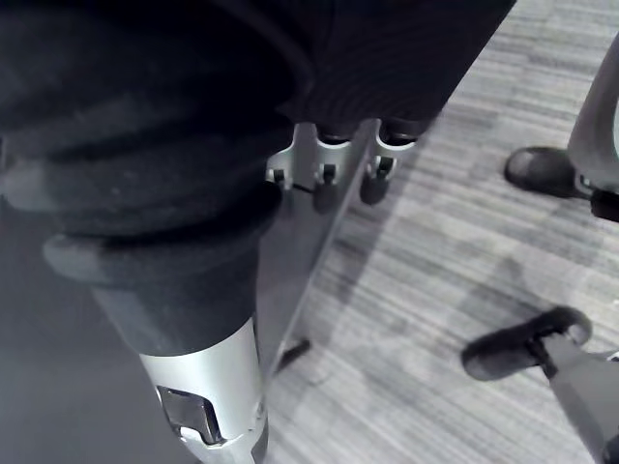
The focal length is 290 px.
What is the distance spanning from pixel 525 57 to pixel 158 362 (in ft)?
2.215

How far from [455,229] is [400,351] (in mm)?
264

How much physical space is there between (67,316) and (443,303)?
565 mm

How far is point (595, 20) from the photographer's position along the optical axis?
43.5 cm

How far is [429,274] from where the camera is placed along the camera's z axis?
56.7cm

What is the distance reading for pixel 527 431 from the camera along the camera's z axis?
49.3cm

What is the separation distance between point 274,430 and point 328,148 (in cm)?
82.4

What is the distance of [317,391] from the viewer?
27.48 inches

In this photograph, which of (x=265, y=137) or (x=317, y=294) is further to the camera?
(x=317, y=294)

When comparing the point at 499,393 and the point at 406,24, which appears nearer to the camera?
the point at 406,24

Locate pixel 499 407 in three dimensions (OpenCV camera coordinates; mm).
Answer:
(349, 287, 513)

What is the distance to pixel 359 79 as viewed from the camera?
70mm

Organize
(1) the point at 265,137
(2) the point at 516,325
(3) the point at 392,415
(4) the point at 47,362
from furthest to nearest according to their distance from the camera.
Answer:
(3) the point at 392,415 → (2) the point at 516,325 → (4) the point at 47,362 → (1) the point at 265,137

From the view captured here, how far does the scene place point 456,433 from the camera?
1.793 feet

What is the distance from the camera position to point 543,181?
473mm

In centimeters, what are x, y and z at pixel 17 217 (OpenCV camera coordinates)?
(-12.6, -1.2, 13.0)

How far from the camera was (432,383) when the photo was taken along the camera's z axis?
56.6 cm

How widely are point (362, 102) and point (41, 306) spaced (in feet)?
0.573

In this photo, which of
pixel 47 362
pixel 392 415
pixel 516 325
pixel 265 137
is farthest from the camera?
pixel 392 415

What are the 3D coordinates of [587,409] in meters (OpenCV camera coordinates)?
(0.280, 0.162, 0.280)

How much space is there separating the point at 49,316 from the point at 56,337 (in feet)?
0.045

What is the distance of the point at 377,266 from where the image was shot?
24.31 inches
